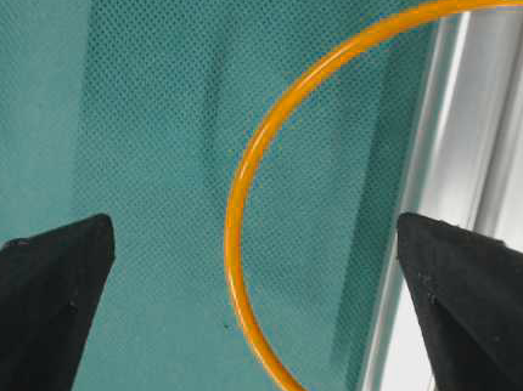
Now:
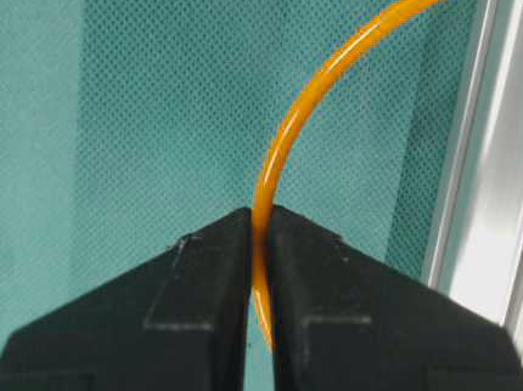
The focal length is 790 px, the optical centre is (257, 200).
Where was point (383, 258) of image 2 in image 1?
[349, 248]
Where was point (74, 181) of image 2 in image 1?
[73, 170]
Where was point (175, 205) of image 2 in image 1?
[163, 195]
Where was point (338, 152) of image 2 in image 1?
[310, 150]
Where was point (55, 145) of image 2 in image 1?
[57, 136]
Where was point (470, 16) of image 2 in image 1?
[427, 34]
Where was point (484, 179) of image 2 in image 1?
[434, 172]
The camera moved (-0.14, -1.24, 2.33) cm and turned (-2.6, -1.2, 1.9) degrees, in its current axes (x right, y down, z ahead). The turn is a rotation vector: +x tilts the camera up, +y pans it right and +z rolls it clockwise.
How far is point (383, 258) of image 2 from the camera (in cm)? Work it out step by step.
Same point in image 1: (349, 248)
Lens distortion: small
With the camera's turn undone = (349, 248) rotated by (2.6, 1.2, -1.9) degrees = (367, 209)
Disparity in y = 209 − 258 = -49 px
Pixels from centre = 209 − 200 = 9 px
Depth = (focal length × move down − pixels from centre × move ahead) / disparity = (790 × (-1.24) − 9 × 2.33) / (-49) = (-979.6 − 20.97) / (-49) = -1000.57 / (-49) = 20.4 cm
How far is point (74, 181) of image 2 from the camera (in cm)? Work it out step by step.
Same point in image 1: (73, 170)
Lens distortion: small
With the camera's turn undone = (73, 170) rotated by (2.6, 1.2, -1.9) degrees = (88, 140)
Disparity in y = 140 − 181 = -41 px
Pixels from centre = 140 − 200 = -60 px
Depth = (focal length × move down − pixels from centre × move ahead) / disparity = (790 × (-1.24) − (-60) × 2.33) / (-41) = (-979.6 − (-139.8)) / (-41) = -839.8 / (-41) = 20.5 cm
